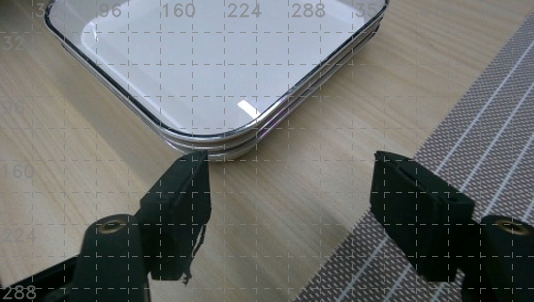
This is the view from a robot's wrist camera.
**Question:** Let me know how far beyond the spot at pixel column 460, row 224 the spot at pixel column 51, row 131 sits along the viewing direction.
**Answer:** approx. 3.2 inches

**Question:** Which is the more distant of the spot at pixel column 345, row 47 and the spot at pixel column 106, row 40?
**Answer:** the spot at pixel column 106, row 40

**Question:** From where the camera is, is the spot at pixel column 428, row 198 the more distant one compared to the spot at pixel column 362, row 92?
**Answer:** no

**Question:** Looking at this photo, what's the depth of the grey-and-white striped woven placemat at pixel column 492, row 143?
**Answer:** approx. 5.5 inches

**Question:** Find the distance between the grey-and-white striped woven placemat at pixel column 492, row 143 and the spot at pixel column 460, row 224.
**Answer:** approx. 4.1 inches

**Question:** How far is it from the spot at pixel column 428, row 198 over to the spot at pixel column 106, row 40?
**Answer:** approx. 7.9 inches

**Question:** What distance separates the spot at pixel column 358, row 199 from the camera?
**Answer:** approx. 5.0 inches

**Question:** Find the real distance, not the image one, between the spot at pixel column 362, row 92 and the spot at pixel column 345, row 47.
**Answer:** approx. 1.2 inches

